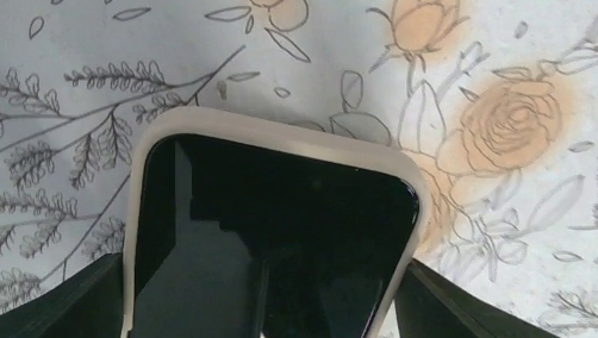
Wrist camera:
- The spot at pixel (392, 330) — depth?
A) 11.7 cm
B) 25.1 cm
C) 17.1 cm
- C
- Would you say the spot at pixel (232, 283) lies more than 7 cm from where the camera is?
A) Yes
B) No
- A
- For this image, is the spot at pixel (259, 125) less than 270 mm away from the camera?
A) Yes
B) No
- A
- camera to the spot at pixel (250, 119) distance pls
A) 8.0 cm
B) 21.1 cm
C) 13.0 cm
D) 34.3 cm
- C
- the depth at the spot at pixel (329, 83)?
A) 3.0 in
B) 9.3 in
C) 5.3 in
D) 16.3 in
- C
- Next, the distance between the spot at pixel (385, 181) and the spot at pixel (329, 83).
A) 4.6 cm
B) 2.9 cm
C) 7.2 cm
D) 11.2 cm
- B
